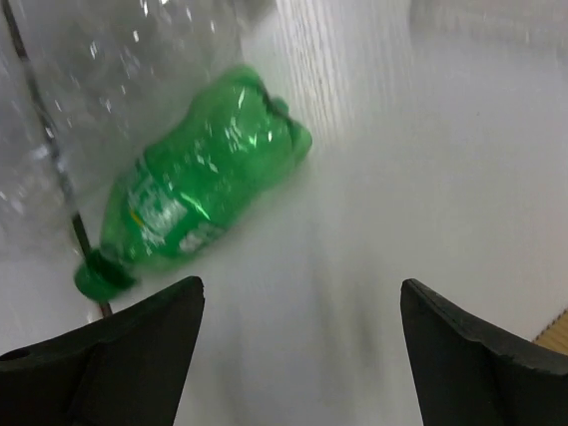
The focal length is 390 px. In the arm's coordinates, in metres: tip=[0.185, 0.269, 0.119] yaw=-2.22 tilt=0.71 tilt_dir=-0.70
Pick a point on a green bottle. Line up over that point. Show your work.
Green bottle: pixel (237, 144)
Going straight down, the gripper lands at: (300, 239)
Offset right in the image ≈ -0.029 m
Offset up in the image ≈ 0.056 m
Image right, in the arm's axes = (cos(yaw), sin(yaw)) = (cos(-2.22), sin(-2.22)) = (-0.605, -0.797)
Image up, in the arm's axes = (-sin(yaw), cos(yaw)) = (0.797, -0.605)
Move = offset right · image right + offset up · image up = -0.029 · (-0.605, -0.797) + 0.056 · (0.797, -0.605) = (0.062, -0.011) m
Target = tip + move = (0.185, 0.269) + (0.062, -0.011) = (0.247, 0.258) m
Distance to move = √(0.062² + (-0.011)²) = 0.063 m
Lined up to begin with (within 0.02 m)? 0.063 ≥ 0.02, so no
